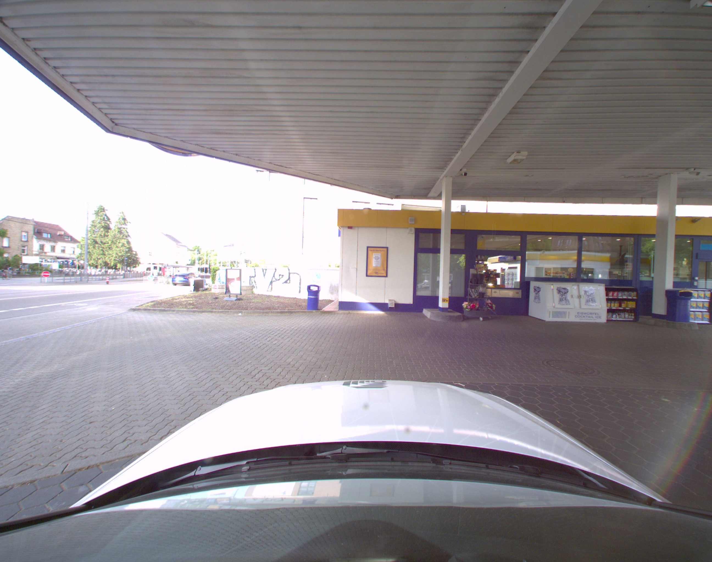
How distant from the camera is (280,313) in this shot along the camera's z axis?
9.45 m

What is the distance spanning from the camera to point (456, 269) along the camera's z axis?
934 centimetres

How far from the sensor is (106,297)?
1708 centimetres

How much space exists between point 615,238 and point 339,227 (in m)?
10.3

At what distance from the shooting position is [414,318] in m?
8.28

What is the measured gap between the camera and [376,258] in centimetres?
935

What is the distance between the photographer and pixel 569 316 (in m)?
8.25

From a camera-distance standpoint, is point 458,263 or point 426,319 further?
point 458,263

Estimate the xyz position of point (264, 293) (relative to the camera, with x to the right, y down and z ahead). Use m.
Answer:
(-6.53, 0.92, 18.01)

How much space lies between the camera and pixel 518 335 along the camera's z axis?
6.48 meters

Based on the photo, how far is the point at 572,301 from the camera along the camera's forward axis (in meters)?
8.21

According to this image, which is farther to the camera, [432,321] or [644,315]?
[644,315]

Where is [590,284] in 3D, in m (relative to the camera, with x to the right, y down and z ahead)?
(7.15, 0.15, 8.30)

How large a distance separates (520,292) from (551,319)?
4.32ft

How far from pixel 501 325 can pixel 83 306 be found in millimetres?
18263

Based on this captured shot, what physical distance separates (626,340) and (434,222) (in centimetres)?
581

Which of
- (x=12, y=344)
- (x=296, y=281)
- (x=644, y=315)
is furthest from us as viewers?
(x=296, y=281)

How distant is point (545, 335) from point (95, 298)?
74.9ft

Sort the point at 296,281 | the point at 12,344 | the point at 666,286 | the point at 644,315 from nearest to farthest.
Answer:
1. the point at 12,344
2. the point at 666,286
3. the point at 644,315
4. the point at 296,281

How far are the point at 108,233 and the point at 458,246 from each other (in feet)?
275

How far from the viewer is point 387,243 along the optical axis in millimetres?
9360

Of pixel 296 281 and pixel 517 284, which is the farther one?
pixel 296 281

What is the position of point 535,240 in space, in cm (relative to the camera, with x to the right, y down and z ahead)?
(713, -157, 1089)
